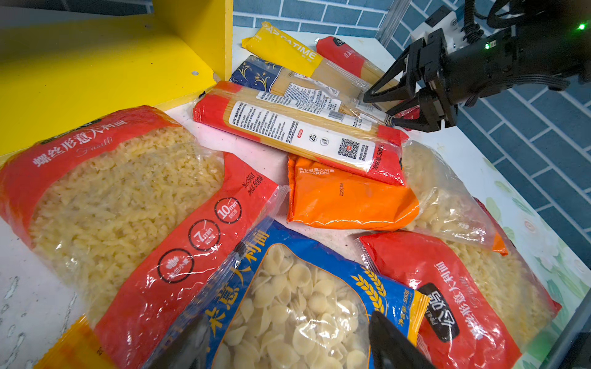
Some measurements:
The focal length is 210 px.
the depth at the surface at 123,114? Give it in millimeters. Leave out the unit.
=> 219
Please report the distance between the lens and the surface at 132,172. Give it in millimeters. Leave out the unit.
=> 182
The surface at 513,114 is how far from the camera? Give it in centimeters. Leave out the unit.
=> 45.7
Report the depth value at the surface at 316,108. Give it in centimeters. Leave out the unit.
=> 29.9
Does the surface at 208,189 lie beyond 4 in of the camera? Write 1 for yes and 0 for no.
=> 1
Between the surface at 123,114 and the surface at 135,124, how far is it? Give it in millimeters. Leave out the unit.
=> 27
